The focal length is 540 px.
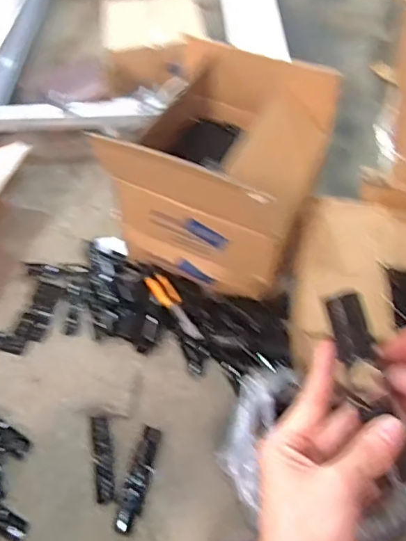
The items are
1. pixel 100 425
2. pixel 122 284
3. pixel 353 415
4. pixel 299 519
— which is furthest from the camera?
pixel 122 284

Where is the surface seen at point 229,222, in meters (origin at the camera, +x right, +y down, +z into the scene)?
(0.041, -0.080, 0.847)

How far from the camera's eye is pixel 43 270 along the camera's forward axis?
1.125 metres

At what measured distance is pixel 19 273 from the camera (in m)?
1.131

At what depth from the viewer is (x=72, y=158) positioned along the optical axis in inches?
53.47

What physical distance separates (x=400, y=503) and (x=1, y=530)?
568mm

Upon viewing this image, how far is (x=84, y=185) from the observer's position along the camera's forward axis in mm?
1267

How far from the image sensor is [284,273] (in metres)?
1.004

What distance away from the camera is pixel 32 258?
114.7cm

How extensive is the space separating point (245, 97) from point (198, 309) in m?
0.417

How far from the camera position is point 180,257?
3.332ft

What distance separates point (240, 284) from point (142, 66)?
0.753m

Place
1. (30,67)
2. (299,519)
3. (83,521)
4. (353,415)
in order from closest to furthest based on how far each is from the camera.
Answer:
1. (299,519)
2. (353,415)
3. (83,521)
4. (30,67)

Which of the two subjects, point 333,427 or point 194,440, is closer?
point 333,427

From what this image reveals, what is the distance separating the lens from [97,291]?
1075 mm

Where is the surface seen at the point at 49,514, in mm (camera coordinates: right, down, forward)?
(-228, 355, 847)

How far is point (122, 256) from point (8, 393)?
0.343m

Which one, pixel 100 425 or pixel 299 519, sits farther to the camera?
pixel 100 425

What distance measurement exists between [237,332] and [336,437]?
1.975ft

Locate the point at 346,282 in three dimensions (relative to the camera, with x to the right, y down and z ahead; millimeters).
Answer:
(237, 15, 906)

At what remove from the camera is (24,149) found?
3.520 feet

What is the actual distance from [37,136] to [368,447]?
1.177 metres
